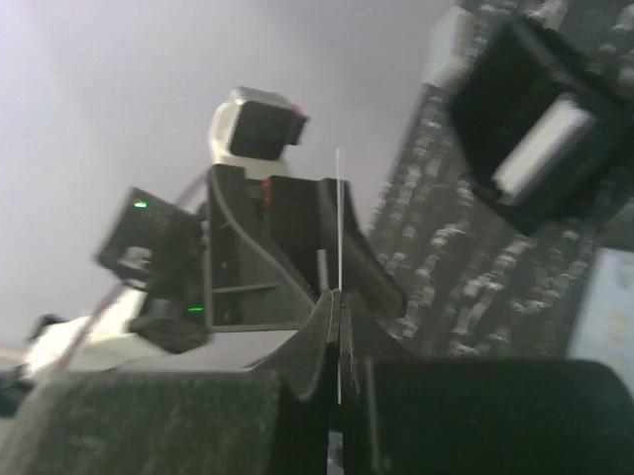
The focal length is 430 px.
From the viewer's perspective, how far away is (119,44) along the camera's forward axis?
678 millimetres

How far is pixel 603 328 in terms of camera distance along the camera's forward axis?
10.90 inches

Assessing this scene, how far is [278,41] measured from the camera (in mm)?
714

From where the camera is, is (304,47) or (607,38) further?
(304,47)

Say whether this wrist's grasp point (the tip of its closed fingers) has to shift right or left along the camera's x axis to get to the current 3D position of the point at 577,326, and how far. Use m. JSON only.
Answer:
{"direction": "right", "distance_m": 0.185}

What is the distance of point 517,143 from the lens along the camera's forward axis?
0.419 metres

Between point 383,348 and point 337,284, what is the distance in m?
0.184

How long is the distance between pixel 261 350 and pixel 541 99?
71.8 centimetres

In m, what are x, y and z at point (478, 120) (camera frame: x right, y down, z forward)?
(0.175, -0.127, 0.453)

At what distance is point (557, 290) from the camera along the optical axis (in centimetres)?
33.2

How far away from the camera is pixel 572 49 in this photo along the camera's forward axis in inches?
14.41

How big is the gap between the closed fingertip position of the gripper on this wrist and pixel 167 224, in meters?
0.217

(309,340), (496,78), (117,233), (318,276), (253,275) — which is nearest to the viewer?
(309,340)

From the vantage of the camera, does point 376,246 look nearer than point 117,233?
No

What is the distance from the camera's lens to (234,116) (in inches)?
11.57

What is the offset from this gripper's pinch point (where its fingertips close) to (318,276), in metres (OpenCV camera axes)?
(-0.007, 0.006, 0.141)

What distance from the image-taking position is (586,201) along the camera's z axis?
0.326 meters

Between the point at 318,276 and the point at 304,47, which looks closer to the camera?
the point at 318,276

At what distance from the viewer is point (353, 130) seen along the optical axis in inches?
30.95

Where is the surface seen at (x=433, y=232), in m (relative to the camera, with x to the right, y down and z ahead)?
(0.146, -0.007, 0.529)

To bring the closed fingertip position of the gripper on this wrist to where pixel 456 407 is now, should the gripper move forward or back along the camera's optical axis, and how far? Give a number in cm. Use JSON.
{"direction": "back", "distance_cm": 11.8}

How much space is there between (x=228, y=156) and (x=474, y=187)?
8.25 inches

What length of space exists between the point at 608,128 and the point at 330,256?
22.0 centimetres

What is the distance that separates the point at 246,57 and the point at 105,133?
0.848 ft

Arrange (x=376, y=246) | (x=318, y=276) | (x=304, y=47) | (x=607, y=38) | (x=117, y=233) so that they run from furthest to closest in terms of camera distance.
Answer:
(x=304, y=47) → (x=376, y=246) → (x=607, y=38) → (x=117, y=233) → (x=318, y=276)

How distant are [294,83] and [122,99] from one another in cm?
27.8

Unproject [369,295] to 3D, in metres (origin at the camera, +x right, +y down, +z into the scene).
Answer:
(0.031, 0.034, 0.248)
